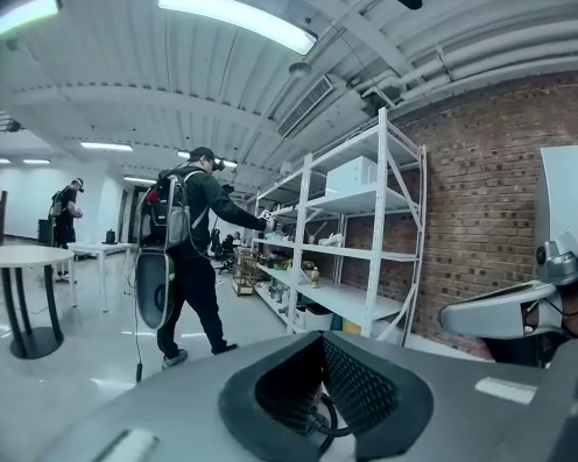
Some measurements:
Input: Give the depth of point 289,109 relative to the camera.
Output: 2.31 m
Input: Give the depth of point 228,100 relative to the camera.
Output: 2.20 m
Input: Give the depth of point 224,306 relative to the camera.
Output: 2.40 m
Input: Give the depth of point 194,320 relative to the camera.
Output: 1.86 m
